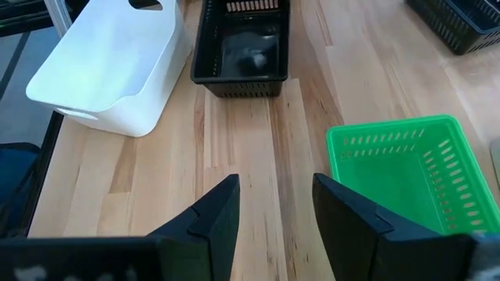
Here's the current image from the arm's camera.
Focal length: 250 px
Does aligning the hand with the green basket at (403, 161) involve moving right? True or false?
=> true
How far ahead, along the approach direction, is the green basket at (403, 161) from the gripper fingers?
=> It's 15.4cm.
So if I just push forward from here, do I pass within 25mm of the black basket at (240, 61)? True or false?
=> false
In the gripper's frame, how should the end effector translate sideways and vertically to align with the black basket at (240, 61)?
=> Shift 3.2cm to the left and 3.5cm up.
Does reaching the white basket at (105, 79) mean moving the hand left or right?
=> Going by the photo, left.
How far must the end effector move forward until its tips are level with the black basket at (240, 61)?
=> 29.6cm from the fingertips.
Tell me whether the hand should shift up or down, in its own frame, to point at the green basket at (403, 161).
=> You'd move down.
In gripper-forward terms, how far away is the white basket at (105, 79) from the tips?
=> 30.1cm along the approach axis.
